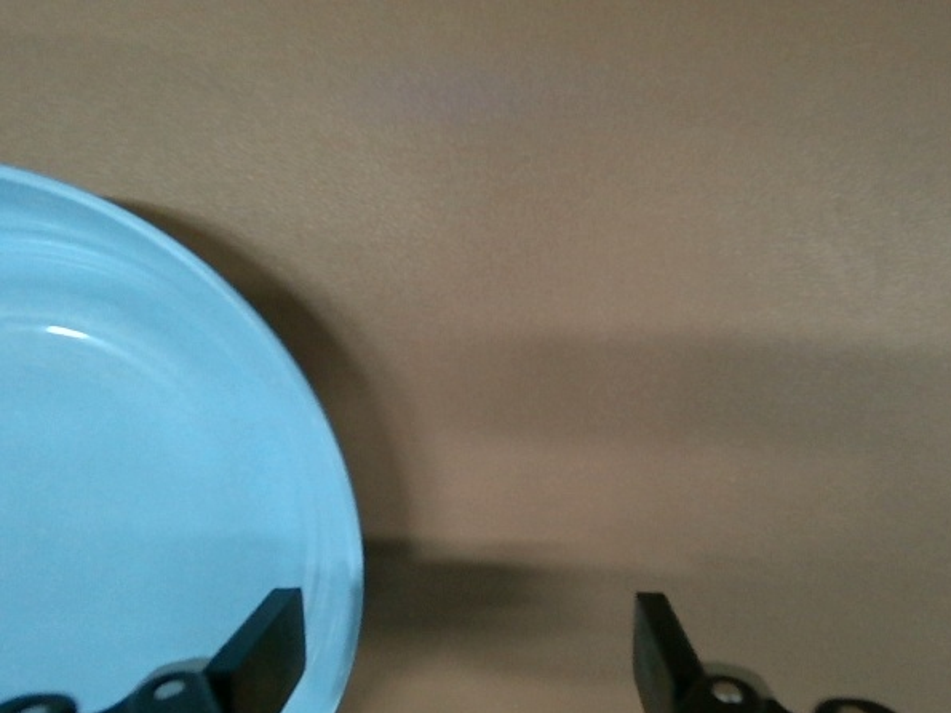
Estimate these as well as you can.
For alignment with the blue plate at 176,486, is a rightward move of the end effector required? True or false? False
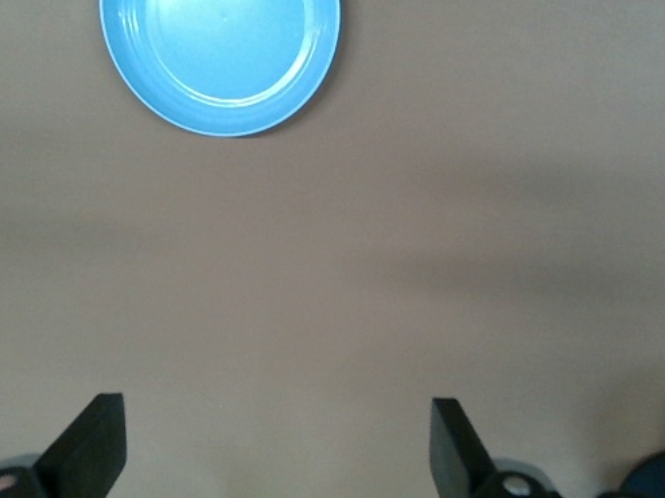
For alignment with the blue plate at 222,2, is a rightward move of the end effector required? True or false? False
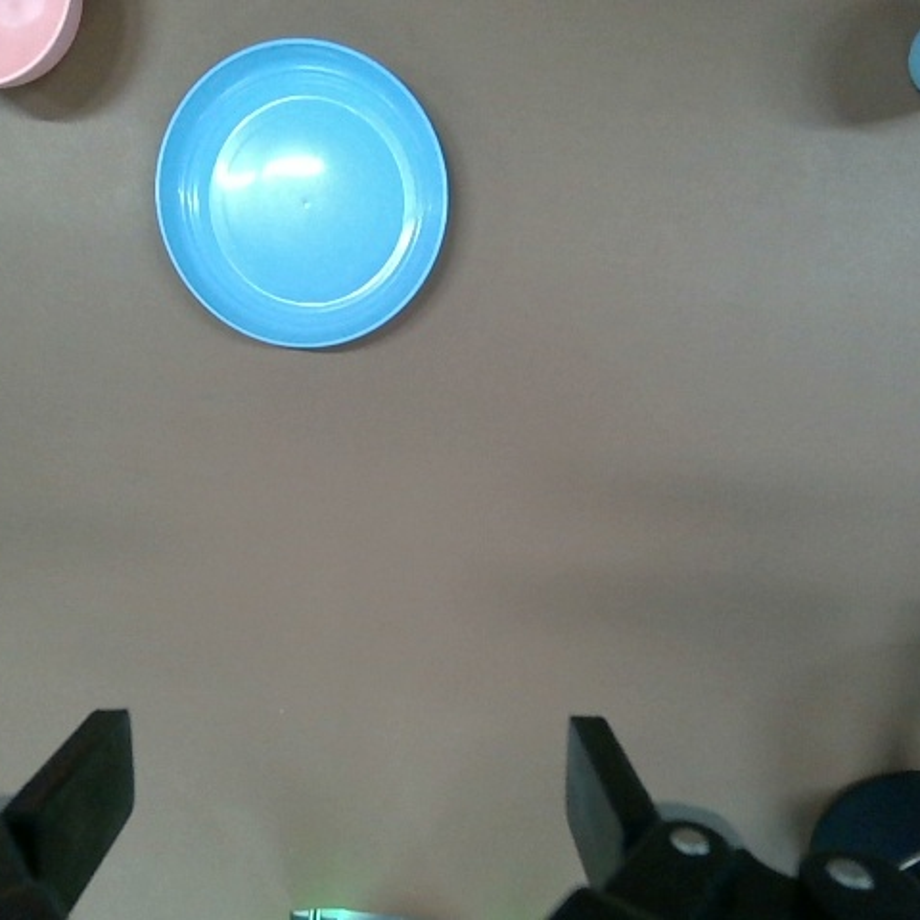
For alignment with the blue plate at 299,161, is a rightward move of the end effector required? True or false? False
